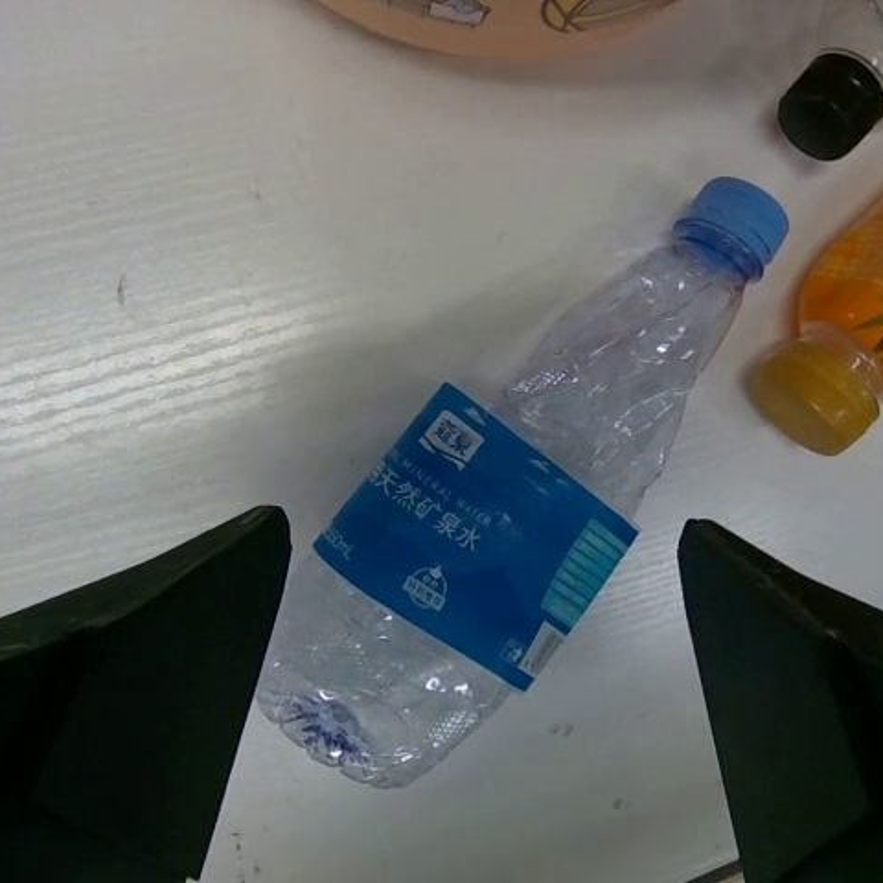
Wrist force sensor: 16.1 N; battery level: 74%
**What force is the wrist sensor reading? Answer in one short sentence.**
The wrist force sensor reads 16.1 N.

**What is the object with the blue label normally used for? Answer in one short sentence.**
It is normally used for holding drinking water.

**Is 3 centimetres more than the distance from the fingertips to the blue-labelled bottle near (482,534)? Yes or no?**
No.

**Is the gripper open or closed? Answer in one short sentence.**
The gripper is open.

**What's the lateral misalignment of the black cap near (832,102) relative to the jaws? Answer in cm.**
right: 10.7

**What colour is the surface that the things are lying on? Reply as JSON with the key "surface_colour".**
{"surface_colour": "white"}

